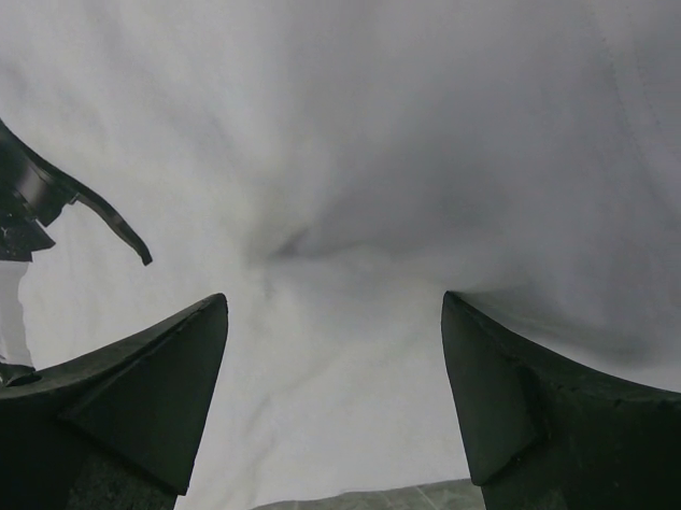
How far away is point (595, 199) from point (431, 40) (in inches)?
2.50

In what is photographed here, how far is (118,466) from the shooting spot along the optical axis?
0.08 metres

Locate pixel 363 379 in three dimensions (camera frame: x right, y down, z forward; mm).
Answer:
(10, 53, 181)

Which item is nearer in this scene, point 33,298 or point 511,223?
point 511,223

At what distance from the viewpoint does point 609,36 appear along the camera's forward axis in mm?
99

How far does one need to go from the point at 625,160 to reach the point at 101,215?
0.20m

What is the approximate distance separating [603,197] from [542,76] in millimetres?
38

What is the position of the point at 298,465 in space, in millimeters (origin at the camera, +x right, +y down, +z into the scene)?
(-23, 114, 229)

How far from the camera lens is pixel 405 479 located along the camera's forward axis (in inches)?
8.09

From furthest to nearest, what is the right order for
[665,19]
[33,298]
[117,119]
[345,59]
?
1. [33,298]
2. [117,119]
3. [345,59]
4. [665,19]

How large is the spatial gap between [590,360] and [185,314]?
0.435 feet

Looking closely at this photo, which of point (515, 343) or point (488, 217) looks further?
point (488, 217)

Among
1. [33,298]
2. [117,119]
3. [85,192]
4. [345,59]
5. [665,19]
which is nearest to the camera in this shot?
[665,19]

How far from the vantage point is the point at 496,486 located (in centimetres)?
9.3

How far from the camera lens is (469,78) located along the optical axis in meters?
0.11

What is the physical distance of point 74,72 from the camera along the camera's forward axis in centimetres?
15.3

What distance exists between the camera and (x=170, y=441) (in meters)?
0.10

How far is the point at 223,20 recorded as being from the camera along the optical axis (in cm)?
12.7

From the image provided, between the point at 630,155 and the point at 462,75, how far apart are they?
0.162 ft

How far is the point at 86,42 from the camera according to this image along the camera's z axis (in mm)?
146

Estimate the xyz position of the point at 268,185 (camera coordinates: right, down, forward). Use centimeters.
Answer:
(-2.5, -2.5, 15.0)

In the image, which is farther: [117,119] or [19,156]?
[19,156]

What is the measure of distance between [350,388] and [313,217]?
0.269ft
